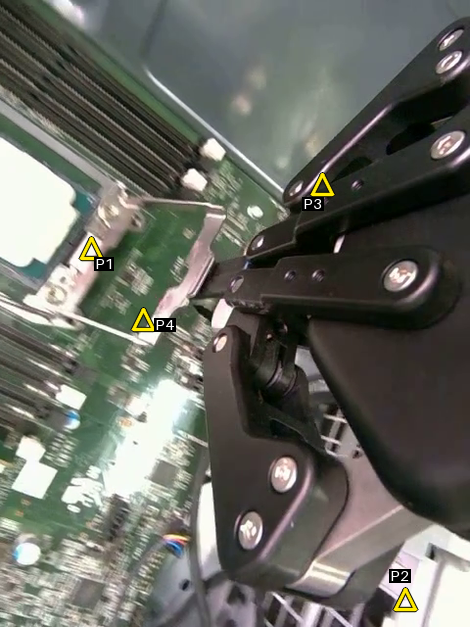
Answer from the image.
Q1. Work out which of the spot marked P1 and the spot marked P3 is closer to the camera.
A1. the spot marked P3

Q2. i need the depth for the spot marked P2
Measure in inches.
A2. approximately 6.1 inches

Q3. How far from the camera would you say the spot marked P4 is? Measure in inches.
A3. approximately 7.5 inches

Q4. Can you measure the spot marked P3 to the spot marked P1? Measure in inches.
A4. approximately 4.3 inches

